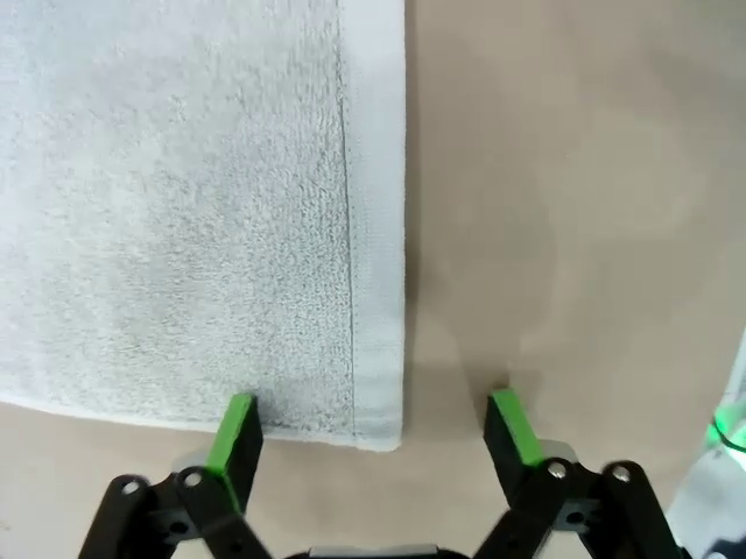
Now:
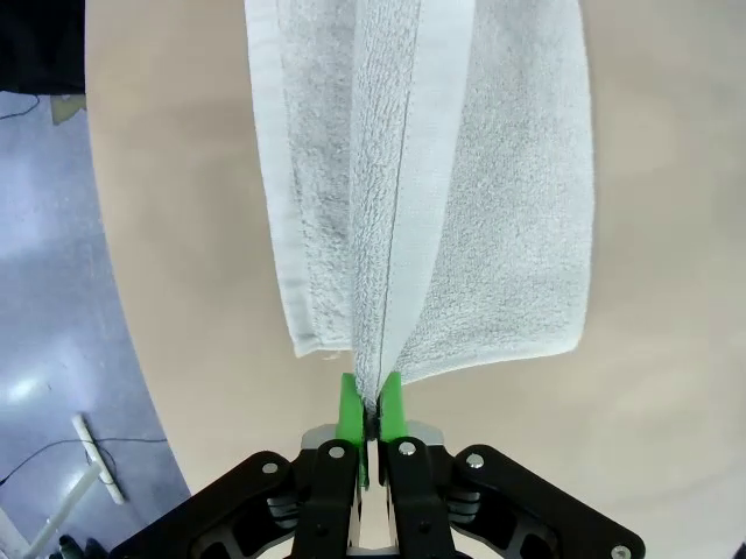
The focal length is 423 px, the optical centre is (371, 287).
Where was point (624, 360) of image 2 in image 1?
[115, 465]
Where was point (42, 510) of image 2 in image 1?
out of view
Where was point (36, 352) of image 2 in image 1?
out of view
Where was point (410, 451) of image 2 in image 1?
on the gripper
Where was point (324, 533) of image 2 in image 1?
on the gripper
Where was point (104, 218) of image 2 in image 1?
out of view
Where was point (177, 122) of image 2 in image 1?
out of view
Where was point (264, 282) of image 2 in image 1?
out of view
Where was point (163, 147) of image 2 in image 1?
out of view
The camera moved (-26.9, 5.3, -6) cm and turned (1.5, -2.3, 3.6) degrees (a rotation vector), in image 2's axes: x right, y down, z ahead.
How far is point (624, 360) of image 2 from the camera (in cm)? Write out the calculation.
Match in image 1: (115, 465)
Lens distortion: too large to triangulate
Depth ~ 22.8 cm
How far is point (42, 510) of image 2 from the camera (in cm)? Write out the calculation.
Match in image 1: out of view, so can't triangulate
Depth ~ 176.3 cm
